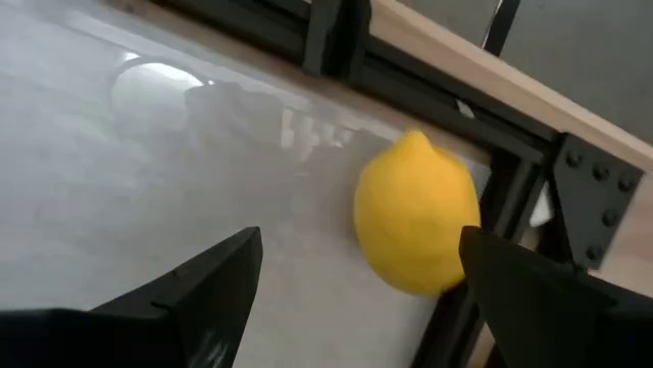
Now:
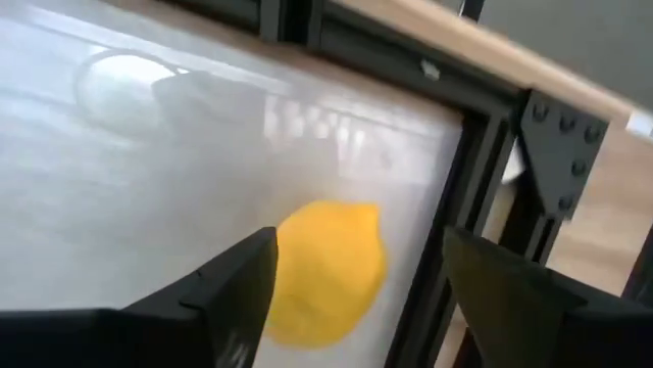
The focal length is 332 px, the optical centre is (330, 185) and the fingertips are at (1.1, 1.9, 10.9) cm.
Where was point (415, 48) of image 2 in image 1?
[453, 88]
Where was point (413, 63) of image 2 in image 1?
[449, 102]
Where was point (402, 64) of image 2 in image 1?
[437, 102]
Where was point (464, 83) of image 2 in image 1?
[498, 124]
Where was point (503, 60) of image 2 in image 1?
[540, 104]
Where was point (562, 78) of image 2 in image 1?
[598, 125]
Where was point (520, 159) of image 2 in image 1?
[550, 205]
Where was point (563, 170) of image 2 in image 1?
[594, 218]
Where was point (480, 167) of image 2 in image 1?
[509, 206]
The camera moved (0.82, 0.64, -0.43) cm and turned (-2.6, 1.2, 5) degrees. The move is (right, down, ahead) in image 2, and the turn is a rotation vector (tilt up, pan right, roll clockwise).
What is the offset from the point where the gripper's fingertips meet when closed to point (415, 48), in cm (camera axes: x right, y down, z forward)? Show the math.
In image 1: (453, 88)
Lens distortion: small
With the camera's turn undone = (453, 88) rotated by (2.6, -1.2, -5) degrees = (437, 62)
Parallax in x = 437 - 415 = 22 px
Pixels from centre = 437 - 330 = 107 px
Depth = (focal length × move right - pixels from centre × move ahead) / parallax = (332 × 0.82 - 107 × (-0.43)) / 22 = (272.24 - (-46.01)) / 22 = 318.25 / 22 = 14.5 cm
Right of the camera = (x - centre x) × depth / focal length = (415 - 330) × 14.5 / 332 = 3.7 cm
Down from the camera = (y - centre y) × depth / focal length = (48 - 185) × 14.5 / 332 = -6.0 cm
From the fingertips = (right, down, depth) - fingertips = (3.7, -6.0, 14.5) - (1.1, 1.9, 10.9) = (2.6, -7.9, 3.6) cm
Between the fingers? no
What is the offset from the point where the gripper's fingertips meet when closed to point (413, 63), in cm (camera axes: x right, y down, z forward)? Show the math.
In image 1: (449, 102)
Lens distortion: small
With the camera's turn undone = (449, 102) rotated by (2.6, -1.2, -5) degrees = (434, 77)
Parallax in x = 434 - 413 = 21 px
Pixels from centre = 434 - 330 = 104 px
Depth = (focal length × move right - pixels from centre × move ahead) / parallax = (332 × 0.82 - 104 × (-0.43)) / 21 = (272.24 - (-44.72)) / 21 = 316.96 / 21 = 15.1 cm
Right of the camera = (x - centre x) × depth / focal length = (413 - 330) × 15.1 / 332 = 3.8 cm
Down from the camera = (y - centre y) × depth / focal length = (63 - 185) × 15.1 / 332 = -5.5 cm
From the fingertips = (right, down, depth) - fingertips = (3.8, -5.5, 15.1) - (1.1, 1.9, 10.9) = (2.7, -7.4, 4.2) cm
Between the fingers? no
